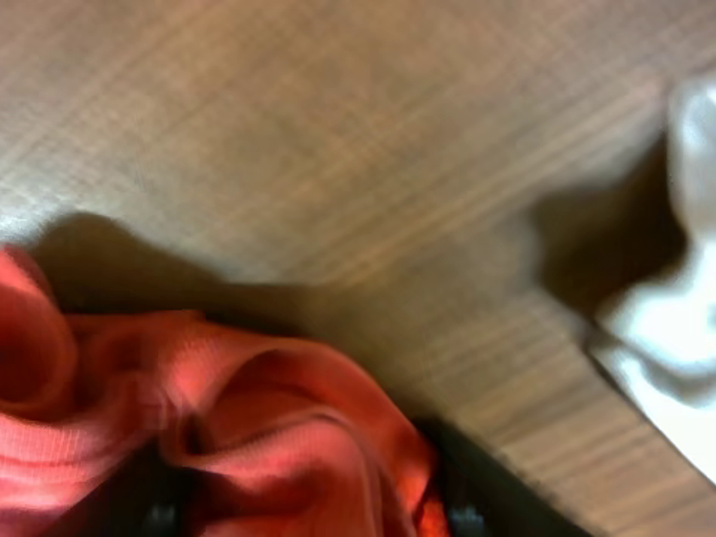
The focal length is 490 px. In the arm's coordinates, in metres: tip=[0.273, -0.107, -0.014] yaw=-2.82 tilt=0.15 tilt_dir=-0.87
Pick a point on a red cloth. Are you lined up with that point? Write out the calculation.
Red cloth: at (8, 394)
Where the gripper would land: (319, 444)
Error right in the image: about -0.052 m
Error up in the image: about 0.016 m
Image right, in the arm's axes = (cos(yaw), sin(yaw)) = (cos(-2.82), sin(-2.82)) = (-0.949, -0.316)
Image up, in the arm's axes = (-sin(yaw), cos(yaw)) = (0.316, -0.949)
Move = error right * image right + error up * image up = -0.052 * (-0.949, -0.316) + 0.016 * (0.316, -0.949) = (0.054, 0.001) m
Goal = tip + move = (0.273, -0.107) + (0.054, 0.001) = (0.327, -0.106) m
Distance to move = sqrt(0.054^2 + 0.001^2) = 0.054 m
Lined up (within 0.02 m)? 0.054 >= 0.02, so no
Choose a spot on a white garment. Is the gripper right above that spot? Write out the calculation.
White garment: at (701, 357)
Where the gripper would land: (319, 444)
Error right in the image: about 0.058 m
Error up in the image: about 0.027 m
Image right, in the arm's axes = (cos(yaw), sin(yaw)) = (cos(-2.82), sin(-2.82)) = (-0.949, -0.316)
Image up, in the arm's axes = (-sin(yaw), cos(yaw)) = (0.316, -0.949)
Move = error right * image right + error up * image up = 0.058 * (-0.949, -0.316) + 0.027 * (0.316, -0.949) = (-0.047, -0.044) m
Goal = tip + move = (0.273, -0.107) + (-0.047, -0.044) = (0.226, -0.151) m
Distance to move = sqrt((-0.047)^2 + (-0.044)^2) = 0.064 m
Lined up (within 0.02 m)? 0.064 >= 0.02, so no
